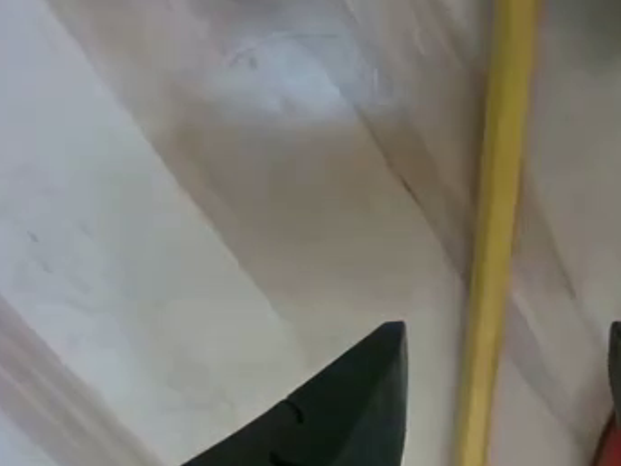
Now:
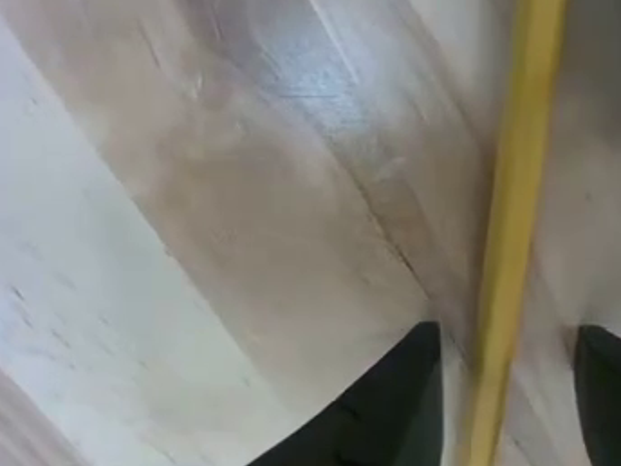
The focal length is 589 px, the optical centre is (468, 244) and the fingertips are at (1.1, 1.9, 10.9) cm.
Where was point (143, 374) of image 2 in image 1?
[163, 317]
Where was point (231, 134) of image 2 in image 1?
[241, 74]
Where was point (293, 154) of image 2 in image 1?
[299, 90]
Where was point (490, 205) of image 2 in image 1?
[481, 130]
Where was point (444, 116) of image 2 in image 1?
[439, 48]
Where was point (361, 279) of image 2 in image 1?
[368, 206]
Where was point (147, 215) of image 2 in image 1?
[161, 154]
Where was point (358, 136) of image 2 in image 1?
[360, 70]
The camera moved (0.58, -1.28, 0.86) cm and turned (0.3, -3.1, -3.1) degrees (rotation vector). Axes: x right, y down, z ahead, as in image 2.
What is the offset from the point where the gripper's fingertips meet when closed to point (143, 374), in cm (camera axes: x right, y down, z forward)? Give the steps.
Same point in image 1: (163, 317)
Lens distortion: small
With the camera's turn undone = (163, 317) rotated by (-0.3, 3.1, 3.1) degrees = (199, 303)
Shift in y = 303 - 374 = -71 px
Pixels from centre = 303 - 244 = 59 px
Depth = (focal length * move down - pixels from centre * move ahead) / shift = (589 * (-1.28) - 59 * 0.86) / (-71) = (-753.92 - 50.74) / (-71) = -804.66 / (-71) = 11.3 cm
Right of the camera = (x - centre x) * depth / focal length = (143 - 468) * 11.3 / 589 = -6.2 cm
Down from the camera = (y - centre y) * depth / focal length = (374 - 244) * 11.3 / 589 = 2.5 cm
Offset = (right, down, depth) - fingertips = (-6.2, 2.5, 11.3) - (1.1, 1.9, 10.9) = (-7.3, 0.6, 0.4) cm
Between the fingers? no
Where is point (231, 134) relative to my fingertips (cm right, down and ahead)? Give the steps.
Same point in image 1: (241, 74)
Lens distortion: small
With the camera's turn undone = (241, 74) rotated by (-0.3, 3.1, 3.1) degrees = (286, 70)
Shift in y = 70 - 134 = -64 px
Pixels from centre = 70 - 244 = -174 px
Depth = (focal length * move down - pixels from centre * move ahead) / shift = (589 * (-1.28) - (-174) * 0.86) / (-64) = (-753.92 - (-149.64)) / (-64) = -604.28 / (-64) = 9.4 cm
Right of the camera = (x - centre x) * depth / focal length = (231 - 468) * 9.4 / 589 = -3.8 cm
Down from the camera = (y - centre y) * depth / focal length = (134 - 244) * 9.4 / 589 = -1.8 cm
Offset = (right, down, depth) - fingertips = (-3.8, -1.8, 9.4) - (1.1, 1.9, 10.9) = (-4.9, -3.7, -1.5) cm
Between the fingers? no
